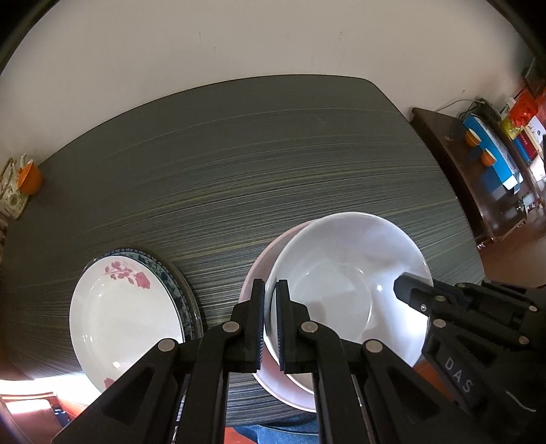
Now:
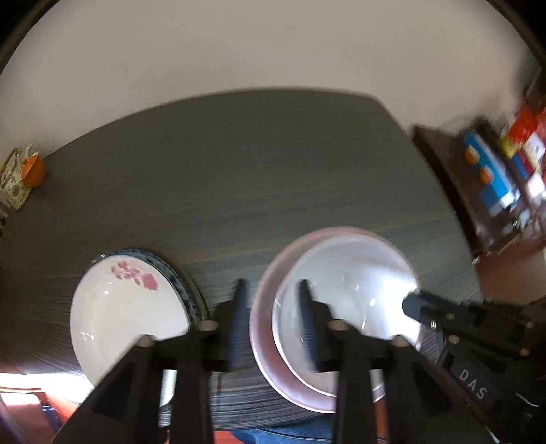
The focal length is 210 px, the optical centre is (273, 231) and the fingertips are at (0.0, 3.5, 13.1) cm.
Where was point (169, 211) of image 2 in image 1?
[163, 208]
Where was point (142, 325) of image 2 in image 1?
[137, 324]
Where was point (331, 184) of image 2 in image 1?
[328, 170]
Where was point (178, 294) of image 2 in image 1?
[170, 291]
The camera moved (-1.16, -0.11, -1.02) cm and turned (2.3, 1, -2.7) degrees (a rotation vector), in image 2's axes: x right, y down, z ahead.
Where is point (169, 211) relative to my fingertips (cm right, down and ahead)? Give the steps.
Same point in image 1: (163, 208)
Lens distortion: too large to triangulate
Estimated depth ≈ 25.6 cm
Right of the camera ≈ -13.9 cm
Down from the camera ≈ -2.7 cm
From the fingertips = (right, down, depth) - fingertips = (-13.9, -2.7, 25.6) - (0.0, 3.5, 13.1) = (-13.9, -6.2, 12.5) cm
Is that point where the fingertips would close? no
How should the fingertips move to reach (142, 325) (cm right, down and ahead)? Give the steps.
Same point in image 1: (137, 324)
Lens distortion: too large to triangulate
Estimated depth ≈ 18.5 cm
Right of the camera ≈ -14.7 cm
Down from the camera ≈ 10.5 cm
From the fingertips = (right, down, depth) - fingertips = (-14.7, 10.5, 18.5) - (0.0, 3.5, 13.1) = (-14.7, 7.0, 5.4) cm
Is that point where the fingertips would close? no
